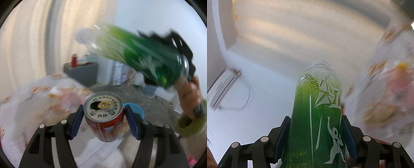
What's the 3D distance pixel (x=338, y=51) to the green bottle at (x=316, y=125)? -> ~49.3 inches.
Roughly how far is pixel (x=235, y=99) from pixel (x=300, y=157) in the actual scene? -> ~69.7 inches.
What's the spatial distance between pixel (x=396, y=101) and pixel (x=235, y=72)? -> ~89.2 inches.
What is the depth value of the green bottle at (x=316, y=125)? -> ~3.2 inches.
